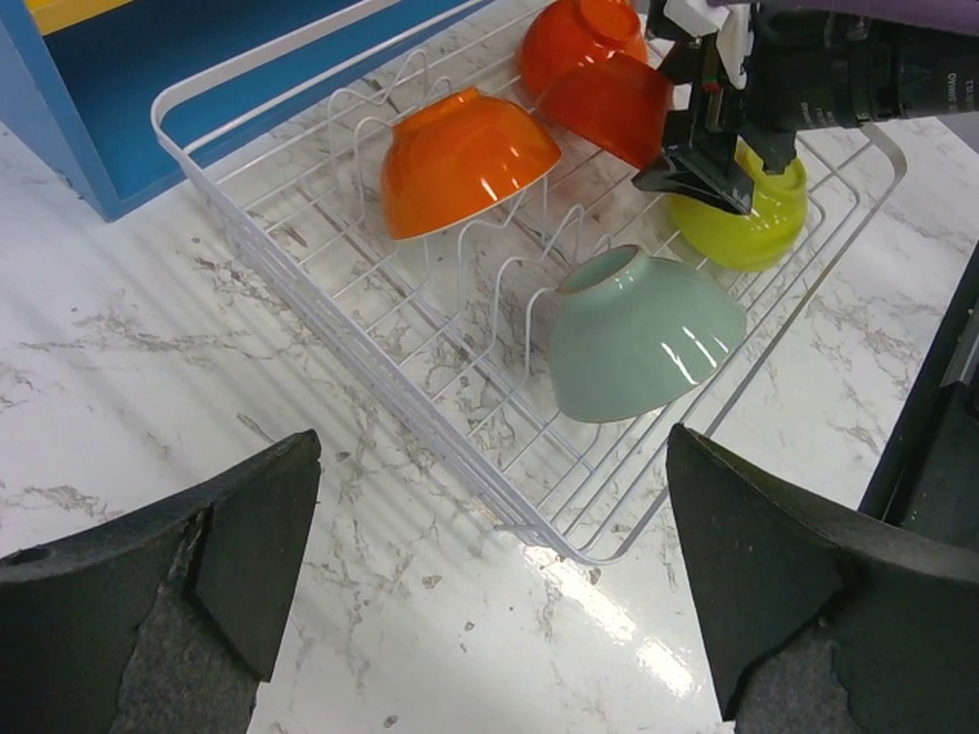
Q1. If you guide a person facing the camera toward the pale mint bowl located at (x=647, y=328) by clock directions, with 12 straight ahead, is it closer to 9 o'clock or 3 o'clock?
A1. 9 o'clock

Q2. If the robot kept only the right half of the image, would the pale mint bowl located at (x=647, y=328) still be visible?
A2. Yes

